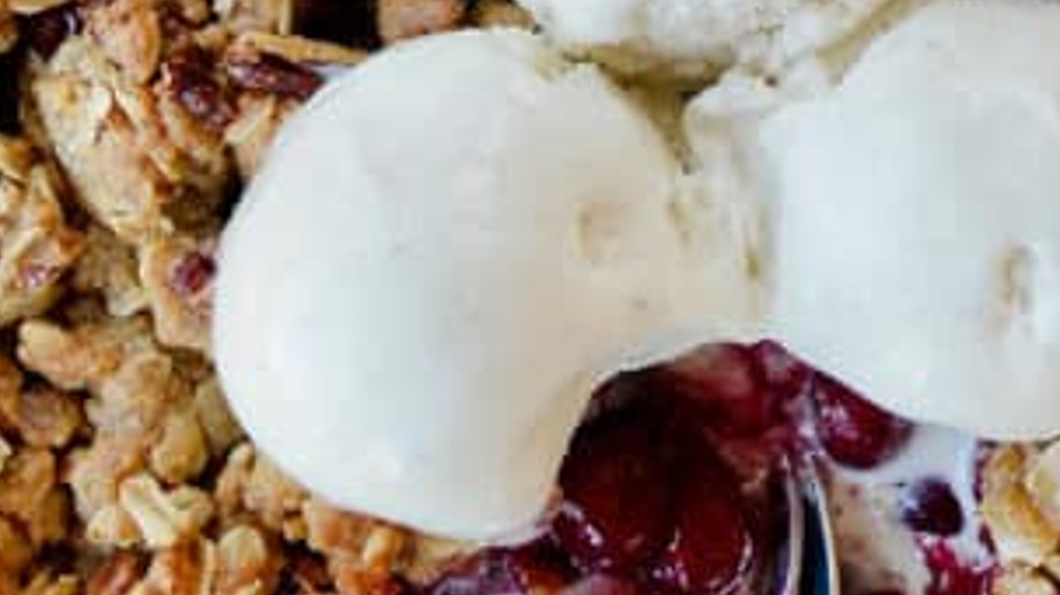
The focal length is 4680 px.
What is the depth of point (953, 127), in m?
0.583
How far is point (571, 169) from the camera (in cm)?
58.4
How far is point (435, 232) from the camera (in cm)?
58.0
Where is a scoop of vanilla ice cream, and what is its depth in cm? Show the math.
Position in the image: (456, 278)
Opposite edges: (260, 446), (645, 117)
Apparent size = √((645 − 260)² + (446 − 117)²) = 506 px
True size ≈ 6.3 cm
Depth = focal length × true size / apparent size = 4680 × 6.3 / 506 = 58.3 cm
